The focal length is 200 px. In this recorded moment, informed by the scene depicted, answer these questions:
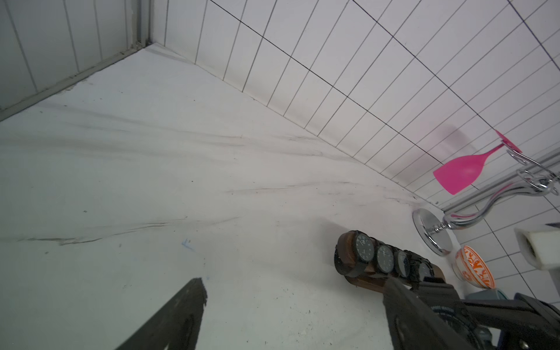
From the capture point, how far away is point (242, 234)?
0.304 meters

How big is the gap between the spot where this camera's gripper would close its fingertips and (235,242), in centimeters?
21.6

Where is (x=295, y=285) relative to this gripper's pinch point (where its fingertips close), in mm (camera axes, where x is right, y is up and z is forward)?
(9, -108, 208)

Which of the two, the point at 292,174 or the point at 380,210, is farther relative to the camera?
the point at 380,210

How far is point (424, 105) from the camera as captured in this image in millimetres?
540

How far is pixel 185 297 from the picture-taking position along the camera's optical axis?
0.080 metres

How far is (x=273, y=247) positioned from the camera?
1.047 ft

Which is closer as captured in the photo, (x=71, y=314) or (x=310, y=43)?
(x=71, y=314)

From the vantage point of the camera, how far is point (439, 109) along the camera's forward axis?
0.545 meters

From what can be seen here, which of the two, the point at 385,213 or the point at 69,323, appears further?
the point at 385,213

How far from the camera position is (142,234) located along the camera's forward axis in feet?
0.780

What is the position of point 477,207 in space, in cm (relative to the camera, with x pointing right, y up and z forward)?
(72.2, -11.4, 75.6)

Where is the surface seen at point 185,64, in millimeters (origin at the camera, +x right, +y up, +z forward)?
(-240, 242, 452)

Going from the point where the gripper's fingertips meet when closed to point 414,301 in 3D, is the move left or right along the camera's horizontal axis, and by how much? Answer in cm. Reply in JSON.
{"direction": "right", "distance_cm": 4.9}

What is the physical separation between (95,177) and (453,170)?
2.474 feet

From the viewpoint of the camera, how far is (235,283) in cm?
26.2

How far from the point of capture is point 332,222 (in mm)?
421

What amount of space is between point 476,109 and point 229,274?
71.5 centimetres

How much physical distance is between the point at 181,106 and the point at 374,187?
54.3 centimetres

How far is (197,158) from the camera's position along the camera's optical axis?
334 mm

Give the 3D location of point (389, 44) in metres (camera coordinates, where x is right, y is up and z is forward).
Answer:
(0.231, 0.285, 0.454)

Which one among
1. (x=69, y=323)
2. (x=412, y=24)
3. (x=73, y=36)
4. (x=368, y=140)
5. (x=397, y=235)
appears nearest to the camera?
(x=69, y=323)

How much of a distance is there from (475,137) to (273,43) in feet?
2.098

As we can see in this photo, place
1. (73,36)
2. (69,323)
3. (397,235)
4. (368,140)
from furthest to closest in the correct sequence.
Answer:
(368,140) > (397,235) > (73,36) > (69,323)

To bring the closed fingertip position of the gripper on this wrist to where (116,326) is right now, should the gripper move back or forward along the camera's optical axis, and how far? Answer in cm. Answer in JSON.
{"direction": "forward", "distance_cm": 9.3}

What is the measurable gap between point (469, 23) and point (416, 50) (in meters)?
0.102

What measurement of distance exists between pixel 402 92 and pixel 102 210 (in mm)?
644
